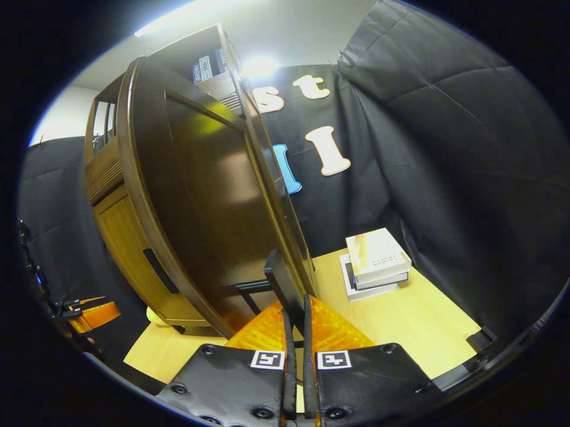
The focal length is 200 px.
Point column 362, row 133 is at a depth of 97.0 centimeters.
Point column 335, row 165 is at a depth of 99.8 centimeters.
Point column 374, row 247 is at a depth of 58.0 centimeters.
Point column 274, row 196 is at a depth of 34.7 centimeters.
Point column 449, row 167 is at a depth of 51.9 centimeters.
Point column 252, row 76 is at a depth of 99.7 centimeters.
